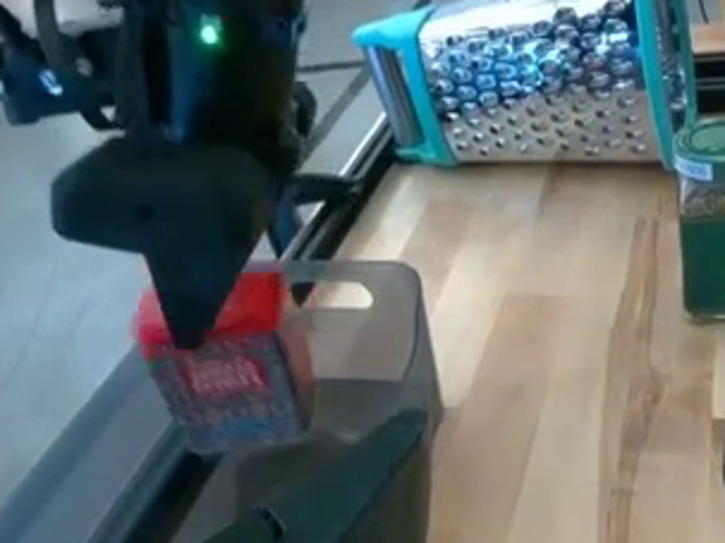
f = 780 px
Q: Which one is closer up, pixel [68, 484] or pixel [458, 357]? Tell me briefly.
A: Pretty sure it's pixel [68, 484].
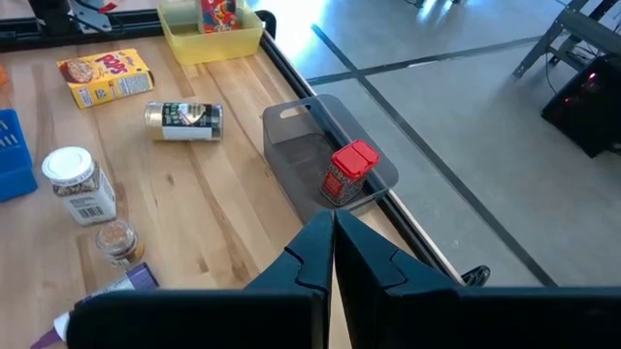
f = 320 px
Q: Which one is closer up, pixel [331, 143] or pixel [438, 148]? Tell me briefly.
A: Pretty sure it's pixel [331, 143].
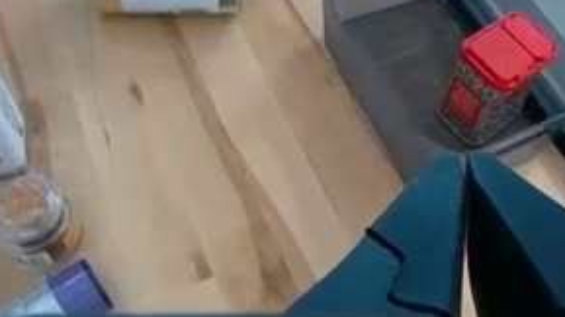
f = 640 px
Q: Which one is closer up, pixel [42, 10] or pixel [472, 42]? Tell me briefly.
A: Pretty sure it's pixel [472, 42].
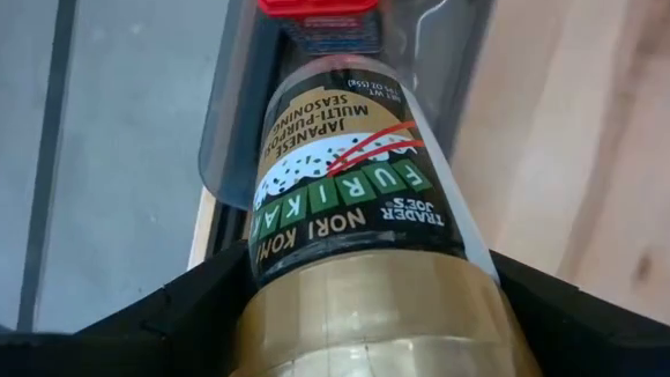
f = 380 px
Q: Which one is closer up, pixel [625, 297] or pixel [335, 24]? Tell me briefly.
A: Pretty sure it's pixel [335, 24].
